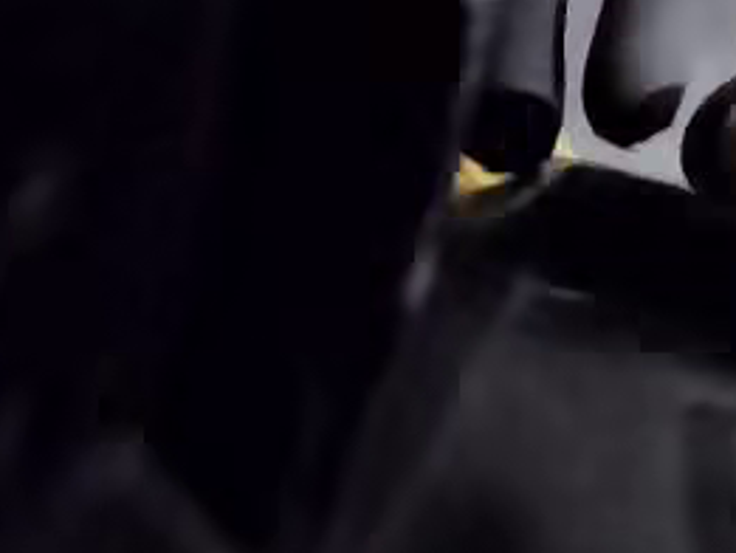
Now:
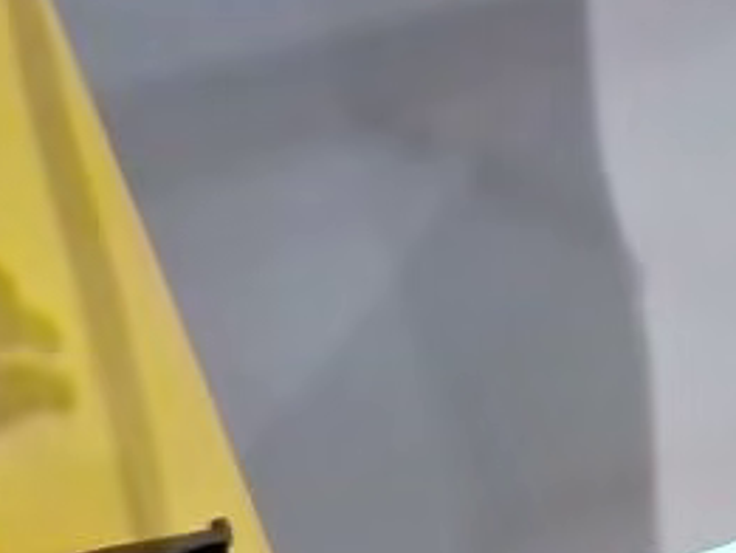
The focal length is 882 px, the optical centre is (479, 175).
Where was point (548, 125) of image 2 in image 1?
out of view
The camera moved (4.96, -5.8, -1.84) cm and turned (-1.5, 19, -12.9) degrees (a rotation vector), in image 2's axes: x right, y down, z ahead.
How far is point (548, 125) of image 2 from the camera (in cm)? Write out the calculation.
Same point in image 1: out of view, so can't triangulate
Estimated depth ~ 55.8 cm
